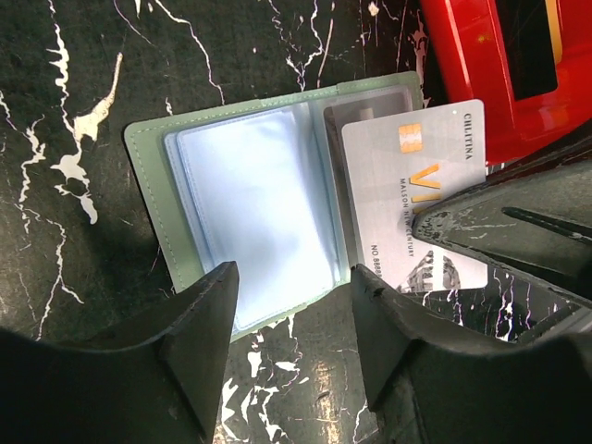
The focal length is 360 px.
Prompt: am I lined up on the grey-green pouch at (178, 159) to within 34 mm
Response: No.

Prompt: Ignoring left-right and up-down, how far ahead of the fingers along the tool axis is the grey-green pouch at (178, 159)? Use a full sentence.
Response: Measured along the approach axis, the fingertips are short of the grey-green pouch at (178, 159) by 0.035 m.

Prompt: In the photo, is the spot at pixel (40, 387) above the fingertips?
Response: No.

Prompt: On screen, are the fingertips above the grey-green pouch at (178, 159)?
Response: No.

